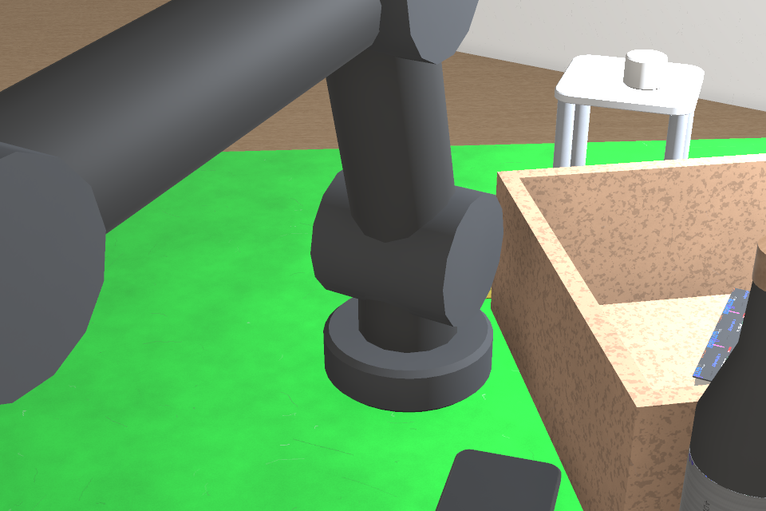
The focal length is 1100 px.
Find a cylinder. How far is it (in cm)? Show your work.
Pixel: (645, 69)
Endpoints: (643, 90), (647, 49)
Apparent span = sqrt((647 - 643)^2 + (90 - 49)^2) = 41 px
Real span: about 3.7 cm
Depth = focal length * real span / apparent span = 1100 * 3.7 / 41 = 99.3 cm
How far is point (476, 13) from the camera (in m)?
3.622
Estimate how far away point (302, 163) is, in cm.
114.3
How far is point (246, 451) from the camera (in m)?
0.728
